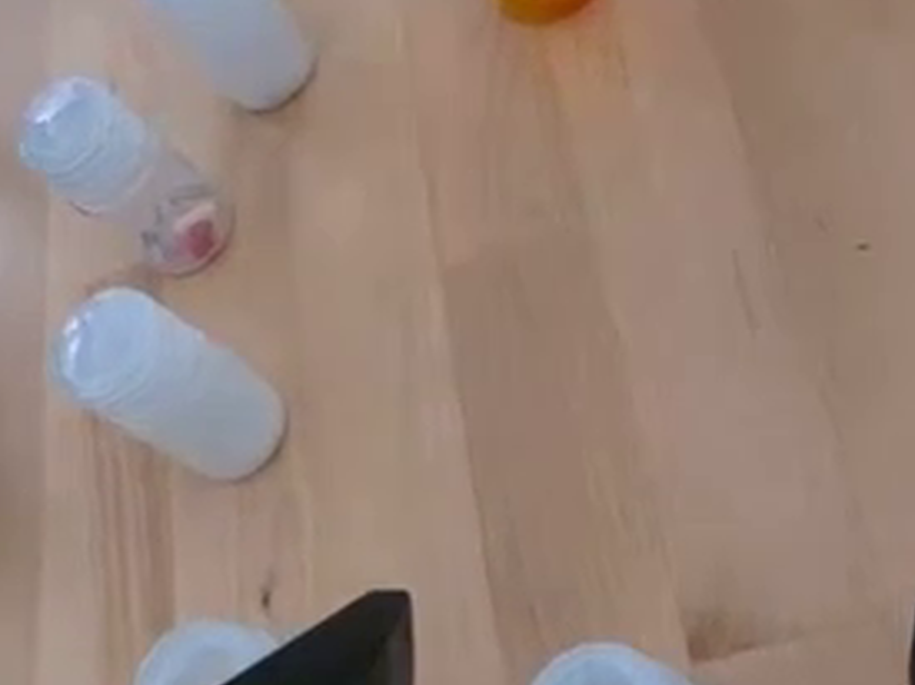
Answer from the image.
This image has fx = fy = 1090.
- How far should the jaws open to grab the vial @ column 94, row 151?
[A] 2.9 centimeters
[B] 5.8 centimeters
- [A]
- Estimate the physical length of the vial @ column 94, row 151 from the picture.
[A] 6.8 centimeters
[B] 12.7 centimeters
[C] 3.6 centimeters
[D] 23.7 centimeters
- [A]
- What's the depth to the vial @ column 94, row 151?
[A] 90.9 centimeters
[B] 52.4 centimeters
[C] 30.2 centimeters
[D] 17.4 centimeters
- [C]
